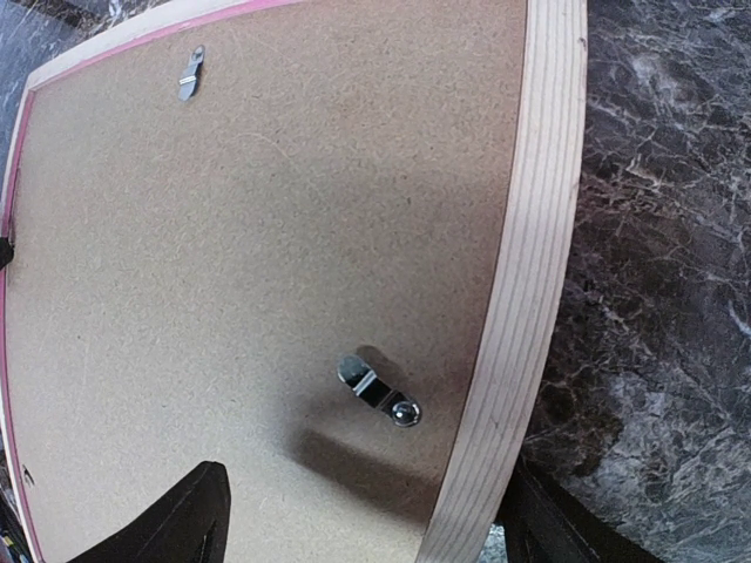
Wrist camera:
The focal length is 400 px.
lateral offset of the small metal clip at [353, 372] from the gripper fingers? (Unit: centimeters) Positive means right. -0.4
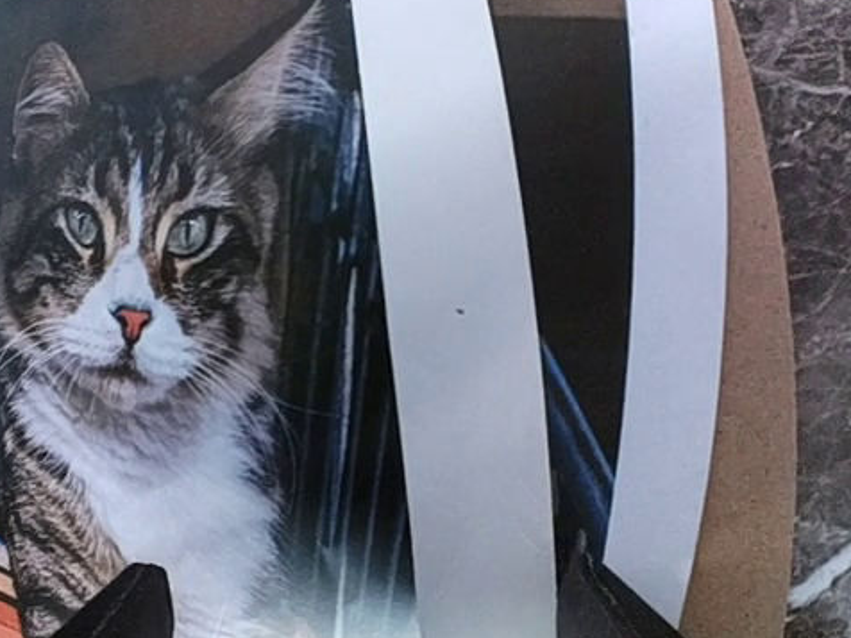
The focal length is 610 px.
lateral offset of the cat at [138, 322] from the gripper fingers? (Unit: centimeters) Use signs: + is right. -5.1
